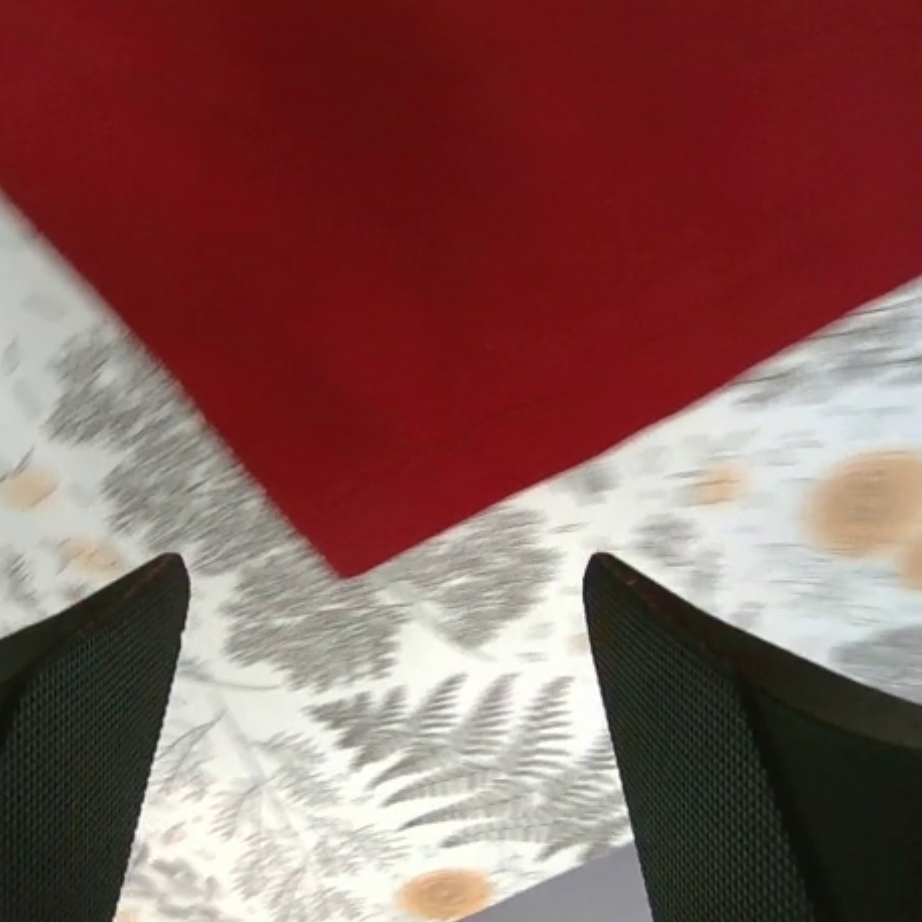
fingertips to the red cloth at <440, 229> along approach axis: 8 centimeters
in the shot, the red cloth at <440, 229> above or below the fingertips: Above
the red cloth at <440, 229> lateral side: Right
